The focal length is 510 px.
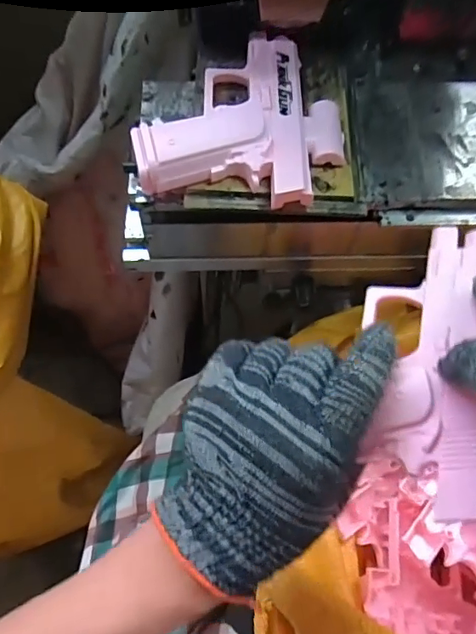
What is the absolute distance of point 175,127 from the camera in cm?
30.3

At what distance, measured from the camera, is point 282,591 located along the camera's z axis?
31.1 cm

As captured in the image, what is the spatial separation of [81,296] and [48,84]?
31.9 cm

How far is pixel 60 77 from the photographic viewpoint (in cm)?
73.7

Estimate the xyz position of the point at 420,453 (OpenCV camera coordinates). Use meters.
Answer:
(0.081, 0.061, 0.224)

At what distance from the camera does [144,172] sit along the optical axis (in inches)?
11.53

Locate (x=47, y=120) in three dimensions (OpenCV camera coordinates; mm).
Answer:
(-287, -296, 760)

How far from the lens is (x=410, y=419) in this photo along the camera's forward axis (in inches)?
9.04

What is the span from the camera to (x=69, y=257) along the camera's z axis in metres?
0.768

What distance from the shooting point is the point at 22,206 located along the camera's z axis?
0.521 m

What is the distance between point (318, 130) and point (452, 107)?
0.364 feet

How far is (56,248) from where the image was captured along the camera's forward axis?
2.577 feet

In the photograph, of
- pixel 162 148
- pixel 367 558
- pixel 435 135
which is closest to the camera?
pixel 162 148

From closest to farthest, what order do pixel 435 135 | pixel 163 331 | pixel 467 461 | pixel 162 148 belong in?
pixel 467 461
pixel 162 148
pixel 435 135
pixel 163 331

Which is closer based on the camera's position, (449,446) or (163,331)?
(449,446)

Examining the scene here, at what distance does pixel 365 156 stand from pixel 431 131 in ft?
0.175

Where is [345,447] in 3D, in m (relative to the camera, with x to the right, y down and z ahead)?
(0.045, 0.055, 0.211)

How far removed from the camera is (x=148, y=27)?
0.531 metres

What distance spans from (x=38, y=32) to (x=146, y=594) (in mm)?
1344

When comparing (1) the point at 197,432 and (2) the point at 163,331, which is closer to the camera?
(1) the point at 197,432

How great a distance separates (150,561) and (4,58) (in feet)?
4.292

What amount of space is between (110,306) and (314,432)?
65.1cm

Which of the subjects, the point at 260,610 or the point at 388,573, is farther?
the point at 388,573
